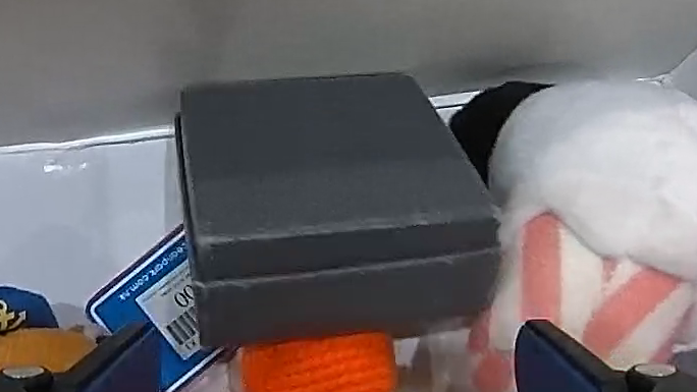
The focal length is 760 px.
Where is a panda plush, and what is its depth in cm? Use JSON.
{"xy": [625, 187], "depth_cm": 17.8}
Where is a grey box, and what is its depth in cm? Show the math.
Position in the image: (327, 187)
Edge pixels: (185, 217), (491, 199)
Apparent size = √((491 − 185)² + (217 − 199)²) = 307 px
Physical size ≈ 6.9 cm
Distance = focal length × physical size ÷ apparent size = 760 × 6.9 ÷ 307 = 17.1 cm
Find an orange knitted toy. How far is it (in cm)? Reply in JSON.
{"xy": [319, 372], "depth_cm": 17.6}
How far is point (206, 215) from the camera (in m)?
0.16
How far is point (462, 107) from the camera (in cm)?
23.6
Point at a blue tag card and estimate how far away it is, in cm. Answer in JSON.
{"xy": [156, 300], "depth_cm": 21.1}
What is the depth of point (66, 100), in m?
0.20
